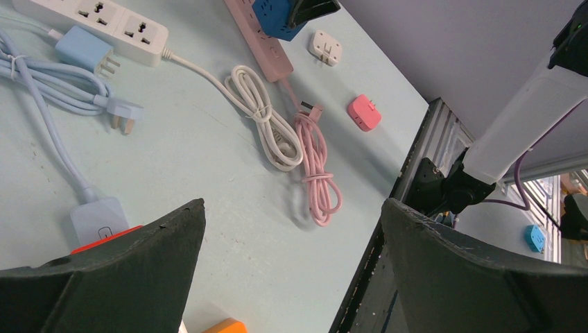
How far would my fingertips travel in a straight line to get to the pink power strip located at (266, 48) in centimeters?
39.9

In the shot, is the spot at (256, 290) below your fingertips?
yes

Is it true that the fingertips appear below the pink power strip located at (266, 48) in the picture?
yes

